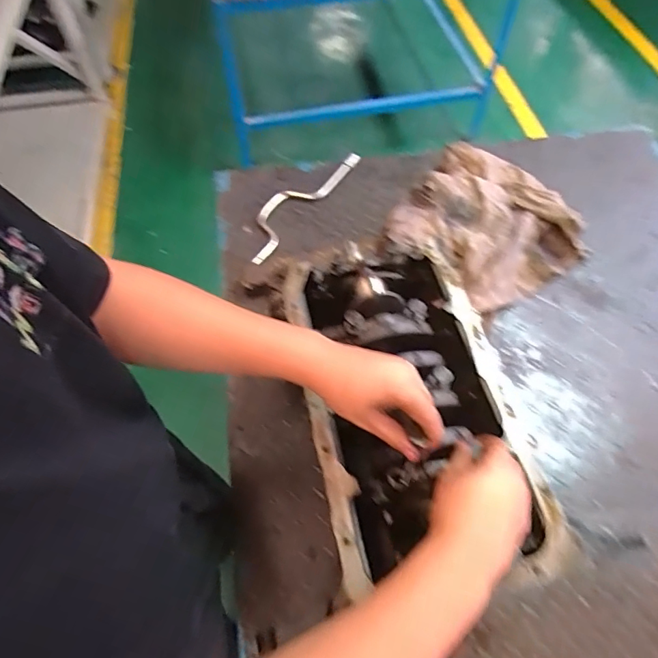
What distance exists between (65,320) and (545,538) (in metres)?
0.470

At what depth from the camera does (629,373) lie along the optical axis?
0.848 m

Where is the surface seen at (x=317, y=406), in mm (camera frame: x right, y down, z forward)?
(-13, 87, 531)

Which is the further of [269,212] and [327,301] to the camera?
[269,212]

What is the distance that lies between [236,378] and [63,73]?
7.061 ft

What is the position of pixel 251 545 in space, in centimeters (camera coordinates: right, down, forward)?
(-11.8, 32.8, 71.7)

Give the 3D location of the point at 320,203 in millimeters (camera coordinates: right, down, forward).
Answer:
(-19, -282, 1064)

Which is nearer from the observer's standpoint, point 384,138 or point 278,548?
point 278,548

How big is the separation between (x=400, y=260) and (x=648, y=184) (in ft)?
2.632

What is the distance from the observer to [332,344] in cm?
45.0

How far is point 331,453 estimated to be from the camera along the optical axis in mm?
506

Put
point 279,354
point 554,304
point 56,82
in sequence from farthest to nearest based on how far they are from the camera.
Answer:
point 56,82 > point 554,304 > point 279,354

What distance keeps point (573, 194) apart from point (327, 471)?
95.6 cm

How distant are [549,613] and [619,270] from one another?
2.361 feet

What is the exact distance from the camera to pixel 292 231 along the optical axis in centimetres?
102.9

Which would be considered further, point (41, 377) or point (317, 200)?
point (317, 200)

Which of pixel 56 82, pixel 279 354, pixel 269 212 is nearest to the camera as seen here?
pixel 279 354

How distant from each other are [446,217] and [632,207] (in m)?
0.439

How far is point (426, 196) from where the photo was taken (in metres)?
1.010

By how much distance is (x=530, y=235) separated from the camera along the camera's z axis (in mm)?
977

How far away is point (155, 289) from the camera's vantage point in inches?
17.33

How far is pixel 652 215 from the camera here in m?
1.041

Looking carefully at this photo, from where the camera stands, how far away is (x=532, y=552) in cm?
45.7
